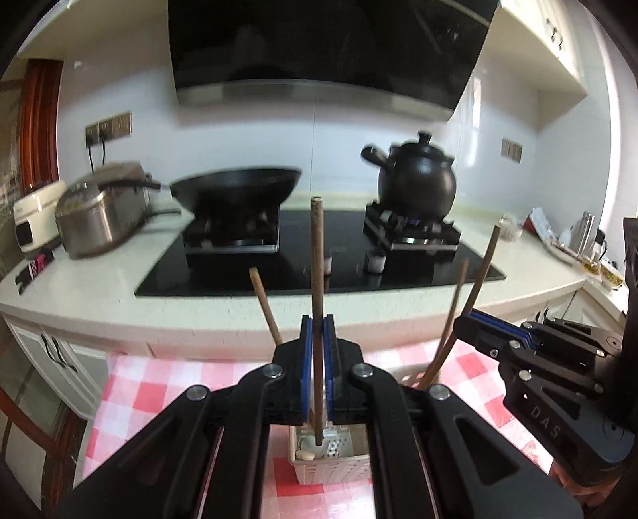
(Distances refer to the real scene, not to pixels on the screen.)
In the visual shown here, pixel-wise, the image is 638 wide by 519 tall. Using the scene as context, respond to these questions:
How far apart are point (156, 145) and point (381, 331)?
0.89 m

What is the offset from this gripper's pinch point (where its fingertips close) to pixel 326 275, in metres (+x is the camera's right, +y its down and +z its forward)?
(0.016, -0.012, 0.309)

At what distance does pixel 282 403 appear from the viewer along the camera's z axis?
6.9 centimetres

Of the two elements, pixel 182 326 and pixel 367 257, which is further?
pixel 367 257

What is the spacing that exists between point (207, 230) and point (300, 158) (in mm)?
449

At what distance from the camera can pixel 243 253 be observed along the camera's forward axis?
0.49 m

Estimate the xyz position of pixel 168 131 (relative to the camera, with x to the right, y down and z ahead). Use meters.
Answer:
(-0.513, -0.450, 0.644)

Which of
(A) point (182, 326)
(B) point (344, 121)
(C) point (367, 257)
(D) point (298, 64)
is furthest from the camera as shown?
(B) point (344, 121)

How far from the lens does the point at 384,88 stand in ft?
1.92

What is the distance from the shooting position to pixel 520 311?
0.47 meters

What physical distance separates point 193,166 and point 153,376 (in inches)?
26.79

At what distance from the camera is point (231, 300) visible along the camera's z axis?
36.9 cm

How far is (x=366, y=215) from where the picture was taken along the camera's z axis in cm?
70.9

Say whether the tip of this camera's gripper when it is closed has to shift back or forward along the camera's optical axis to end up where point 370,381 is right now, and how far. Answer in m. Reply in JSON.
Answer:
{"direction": "back", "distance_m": 0.057}

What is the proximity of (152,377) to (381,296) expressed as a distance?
417 millimetres

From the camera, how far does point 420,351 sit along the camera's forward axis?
0.41m

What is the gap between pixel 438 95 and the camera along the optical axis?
589 millimetres

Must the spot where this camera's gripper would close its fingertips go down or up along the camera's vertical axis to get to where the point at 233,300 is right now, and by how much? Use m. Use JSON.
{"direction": "down", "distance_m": 0.024}

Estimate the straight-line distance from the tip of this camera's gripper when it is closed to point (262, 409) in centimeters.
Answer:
7.1

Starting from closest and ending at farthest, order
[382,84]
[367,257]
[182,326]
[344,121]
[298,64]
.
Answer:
[182,326], [367,257], [298,64], [382,84], [344,121]

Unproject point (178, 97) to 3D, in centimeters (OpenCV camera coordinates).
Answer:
(-41.4, -49.2, 52.2)

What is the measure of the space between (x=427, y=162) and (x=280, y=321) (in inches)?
18.24

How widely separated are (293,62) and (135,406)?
2.728ft

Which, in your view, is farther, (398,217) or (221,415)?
(398,217)

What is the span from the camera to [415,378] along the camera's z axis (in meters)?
0.21

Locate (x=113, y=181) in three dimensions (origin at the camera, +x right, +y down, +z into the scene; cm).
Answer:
(-47.7, -19.0, 40.3)

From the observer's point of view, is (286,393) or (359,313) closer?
(286,393)
